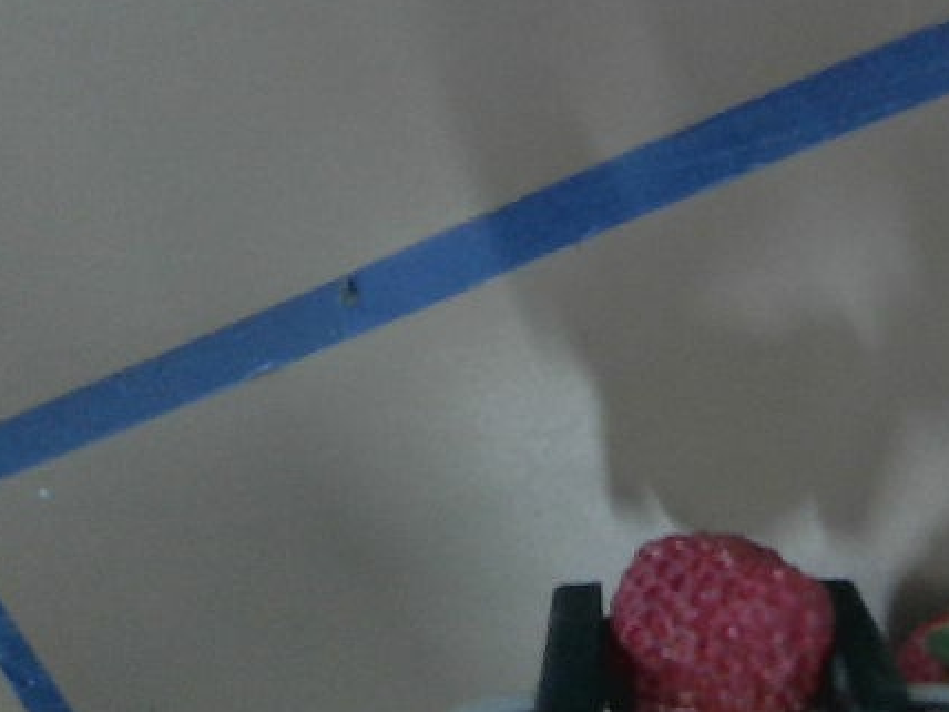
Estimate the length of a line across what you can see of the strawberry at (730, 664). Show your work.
Real size ≈ 2.9 cm
Edges: (613, 605), (810, 704)
Size in pixels = √((810 - 613)² + (704 - 605)²) = 220 px
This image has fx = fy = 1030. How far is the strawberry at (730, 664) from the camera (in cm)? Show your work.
Depth = focal length × real size / size in pixels = 1030 × 2.9 / 220 = 13.6 cm
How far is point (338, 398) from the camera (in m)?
0.173
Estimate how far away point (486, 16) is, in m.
0.150
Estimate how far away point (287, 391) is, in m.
0.174
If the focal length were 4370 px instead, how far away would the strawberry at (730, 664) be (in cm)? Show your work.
Depth = focal length × real size / size in pixels = 4370 × 2.9 / 220 = 57.6 cm
